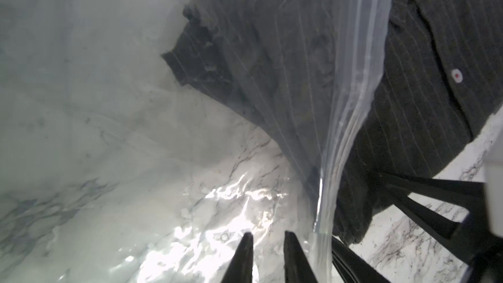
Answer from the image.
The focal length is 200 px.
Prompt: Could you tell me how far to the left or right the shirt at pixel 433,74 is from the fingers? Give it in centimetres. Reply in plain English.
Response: In the left-right direction, the shirt at pixel 433,74 is displaced from the claw by 14.5 cm right.

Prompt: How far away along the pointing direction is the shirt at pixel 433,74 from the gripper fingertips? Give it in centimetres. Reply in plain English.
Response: Counting only the direction the gripper points, the shirt at pixel 433,74 is ahead of the jaw tips by 10.9 cm.

